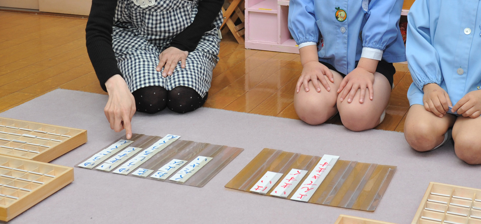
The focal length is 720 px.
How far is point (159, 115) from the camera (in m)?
2.270
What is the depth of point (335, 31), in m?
2.183
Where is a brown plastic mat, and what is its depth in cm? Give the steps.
Position in the image: (334, 184)
Edges: (244, 169), (385, 187)
Size in pixels = √((385 - 244)² + (187 - 169)²) = 142 px
True size ≈ 36.3 cm
Depth = focal length × true size / size in pixels = 720 × 36.3 / 142 = 184.1 cm
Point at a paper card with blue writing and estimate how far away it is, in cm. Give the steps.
Position in the image: (147, 154)
Edges: (116, 173), (178, 135)
Size in pixels = √((178 - 116)² + (173 - 135)²) = 73 px
True size ≈ 20.0 cm
Depth = focal length × true size / size in pixels = 720 × 20.0 / 73 = 197.3 cm
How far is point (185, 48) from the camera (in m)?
2.378
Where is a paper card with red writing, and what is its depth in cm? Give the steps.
Position in the image: (315, 178)
Edges: (297, 200), (333, 155)
Size in pixels = √((333 - 297)² + (200 - 155)²) = 58 px
True size ≈ 14.7 cm
Depth = focal length × true size / size in pixels = 720 × 14.7 / 58 = 182.5 cm
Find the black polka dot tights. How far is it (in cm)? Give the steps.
Position in the image: (167, 100)
Edges: (133, 97), (206, 100)
Size in pixels = √((206 - 133)² + (100 - 97)²) = 73 px
True size ≈ 22.4 cm
Depth = focal length × true size / size in pixels = 720 × 22.4 / 73 = 220.9 cm
